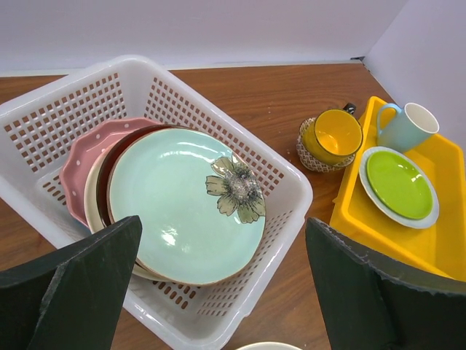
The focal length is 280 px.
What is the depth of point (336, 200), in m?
0.50
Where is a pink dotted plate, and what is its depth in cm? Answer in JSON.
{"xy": [86, 149], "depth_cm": 38.1}
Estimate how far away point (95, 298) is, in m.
0.10
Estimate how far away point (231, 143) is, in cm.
41.9
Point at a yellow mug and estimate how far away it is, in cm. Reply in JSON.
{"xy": [332, 138], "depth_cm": 52.6}
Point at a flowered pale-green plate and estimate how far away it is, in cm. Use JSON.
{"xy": [196, 198], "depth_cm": 35.8}
